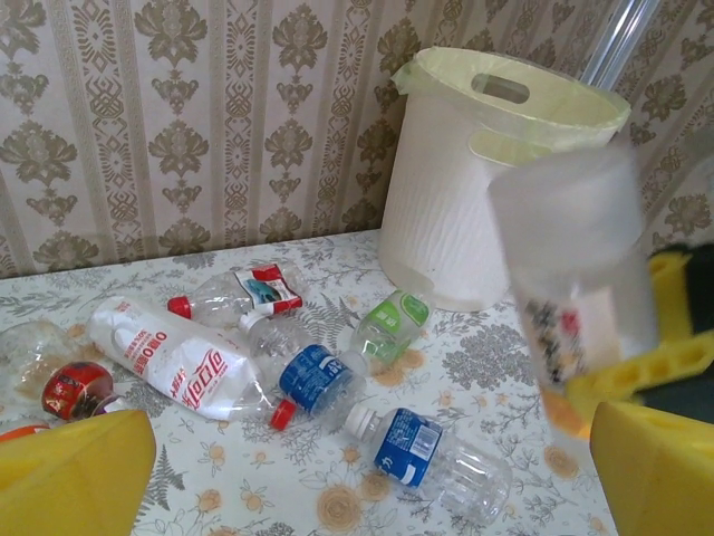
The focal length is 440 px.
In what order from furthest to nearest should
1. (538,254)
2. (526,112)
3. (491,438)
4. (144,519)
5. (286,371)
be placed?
(526,112)
(491,438)
(286,371)
(144,519)
(538,254)

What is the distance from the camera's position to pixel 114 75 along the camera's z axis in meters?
0.44

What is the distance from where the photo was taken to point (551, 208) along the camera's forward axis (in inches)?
7.00

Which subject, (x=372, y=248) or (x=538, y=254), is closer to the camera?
(x=538, y=254)

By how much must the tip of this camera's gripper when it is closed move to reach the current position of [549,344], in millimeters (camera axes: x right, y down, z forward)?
(83, 0, 101)

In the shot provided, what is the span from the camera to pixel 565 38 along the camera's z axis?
27.62 inches

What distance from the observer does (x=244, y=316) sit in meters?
0.50

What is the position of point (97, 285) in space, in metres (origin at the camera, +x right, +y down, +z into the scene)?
(-0.331, 0.021, 0.542)

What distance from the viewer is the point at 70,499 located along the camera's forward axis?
7.1 cm

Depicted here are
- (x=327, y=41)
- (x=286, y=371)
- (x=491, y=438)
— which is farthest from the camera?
(x=327, y=41)

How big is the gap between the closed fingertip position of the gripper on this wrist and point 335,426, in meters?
0.37

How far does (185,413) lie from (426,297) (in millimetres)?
347

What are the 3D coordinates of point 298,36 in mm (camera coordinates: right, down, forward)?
(-73, -272, 505)

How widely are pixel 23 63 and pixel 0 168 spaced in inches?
4.54

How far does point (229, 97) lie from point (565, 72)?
583 mm

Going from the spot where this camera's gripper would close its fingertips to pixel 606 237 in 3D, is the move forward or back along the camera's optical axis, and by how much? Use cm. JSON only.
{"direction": "forward", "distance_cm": 8.1}

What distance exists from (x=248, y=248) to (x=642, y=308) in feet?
1.81

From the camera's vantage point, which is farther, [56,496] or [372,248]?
[372,248]

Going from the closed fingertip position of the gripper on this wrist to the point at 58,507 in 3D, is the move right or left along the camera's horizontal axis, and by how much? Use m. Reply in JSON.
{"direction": "left", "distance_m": 0.050}

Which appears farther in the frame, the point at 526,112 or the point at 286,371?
the point at 526,112

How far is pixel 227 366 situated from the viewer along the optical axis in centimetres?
44.6

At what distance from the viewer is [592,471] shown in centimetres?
48.5

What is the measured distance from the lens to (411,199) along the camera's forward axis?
1.859 feet

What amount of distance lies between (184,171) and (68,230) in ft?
0.51

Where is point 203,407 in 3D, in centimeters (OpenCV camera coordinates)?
(-15.5, 13.6, 42.6)

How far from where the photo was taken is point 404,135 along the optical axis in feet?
1.84

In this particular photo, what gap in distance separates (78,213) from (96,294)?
0.10 m
